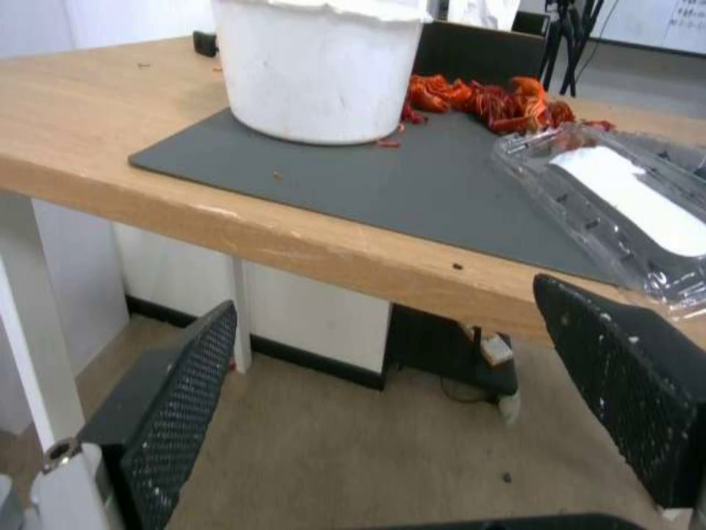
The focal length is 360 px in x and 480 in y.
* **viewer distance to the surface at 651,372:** 7 cm
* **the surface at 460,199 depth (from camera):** 28 cm
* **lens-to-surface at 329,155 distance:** 32 cm
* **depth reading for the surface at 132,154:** 27 cm
